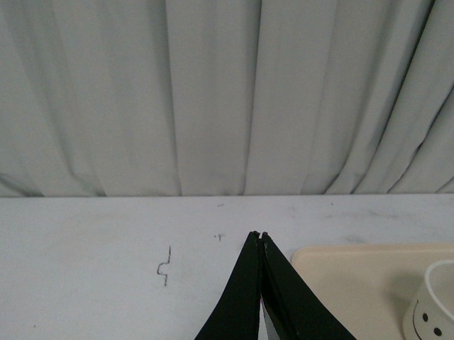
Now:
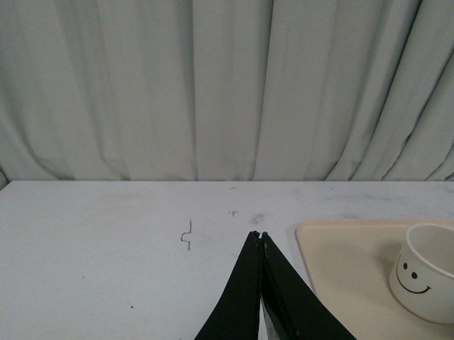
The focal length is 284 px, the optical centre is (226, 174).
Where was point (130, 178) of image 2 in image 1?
[105, 194]
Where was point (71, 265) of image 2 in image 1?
[21, 310]
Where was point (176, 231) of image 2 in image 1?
[153, 261]
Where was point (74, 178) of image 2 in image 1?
[42, 195]
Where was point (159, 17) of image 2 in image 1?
[126, 9]
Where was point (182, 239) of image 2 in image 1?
[159, 272]
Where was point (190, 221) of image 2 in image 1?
[169, 247]
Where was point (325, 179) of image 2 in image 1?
[324, 193]
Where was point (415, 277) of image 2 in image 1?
[439, 334]
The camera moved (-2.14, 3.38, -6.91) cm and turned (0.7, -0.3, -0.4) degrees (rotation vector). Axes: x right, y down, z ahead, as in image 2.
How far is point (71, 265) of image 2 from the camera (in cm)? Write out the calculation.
Same point in image 1: (21, 310)
Lens distortion: small
Corrected for the turn = (21, 310) rotated by (-0.7, 0.3, 0.4) degrees = (21, 312)
Disparity in x = 21 - 71 = -50 px
Pixels from centre = 21 - 226 = -205 px
Depth = (focal length * move right - pixels from centre * move ahead) / disparity = (284 * (-2.14) - (-205) * (-6.91)) / (-50) = (-607.76 - 1416.55) / (-50) = -2024.31 / (-50) = 40.5 cm
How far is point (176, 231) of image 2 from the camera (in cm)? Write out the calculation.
Same point in image 1: (153, 261)
Lens distortion: small
Corrected for the turn = (153, 261) rotated by (-0.7, 0.3, 0.4) degrees = (154, 264)
Disparity in y = 264 - 231 = 33 px
Pixels from centre = 264 - 174 = 90 px
Depth = (focal length * move down - pixels from centre * move ahead) / disparity = (284 * 3.38 - 90 * (-6.91)) / 33 = (959.92 - (-621.9)) / 33 = 1581.82 / 33 = 47.9 cm
